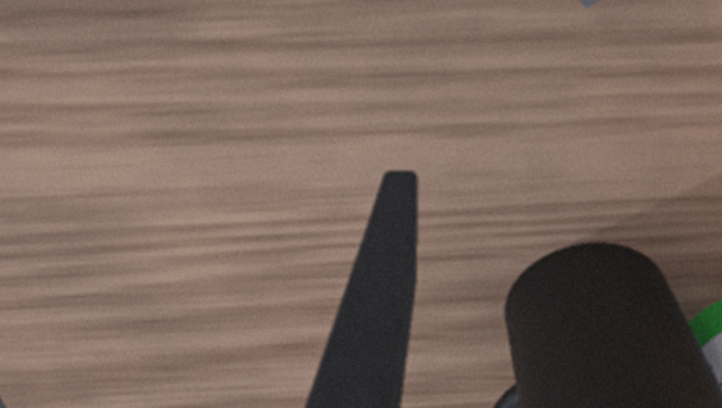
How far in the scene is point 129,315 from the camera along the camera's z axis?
0.298 m

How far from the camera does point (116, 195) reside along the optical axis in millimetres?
258

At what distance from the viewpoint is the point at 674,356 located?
20.7 cm

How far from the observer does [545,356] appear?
0.228 metres

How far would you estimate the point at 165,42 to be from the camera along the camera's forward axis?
217 millimetres

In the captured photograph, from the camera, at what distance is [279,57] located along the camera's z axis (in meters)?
0.216

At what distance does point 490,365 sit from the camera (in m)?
0.303

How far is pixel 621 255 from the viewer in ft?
0.812

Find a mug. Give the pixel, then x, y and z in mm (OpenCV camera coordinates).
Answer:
[599, 375], at (82, 57, 206)
